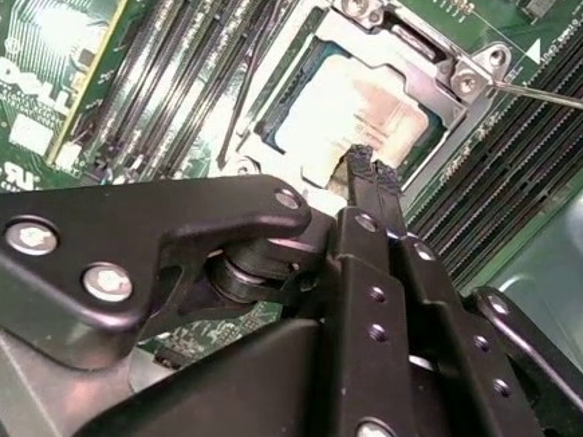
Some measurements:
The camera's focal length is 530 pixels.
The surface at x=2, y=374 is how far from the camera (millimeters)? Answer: about 70 millimeters
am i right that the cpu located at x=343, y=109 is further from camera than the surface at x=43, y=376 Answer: yes
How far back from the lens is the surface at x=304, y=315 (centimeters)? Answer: about 10.6 centimeters
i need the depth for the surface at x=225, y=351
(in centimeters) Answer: about 7.7 centimeters
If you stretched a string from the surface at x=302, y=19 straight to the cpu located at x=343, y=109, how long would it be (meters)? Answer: about 0.032 meters
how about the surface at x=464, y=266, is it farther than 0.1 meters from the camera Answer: yes
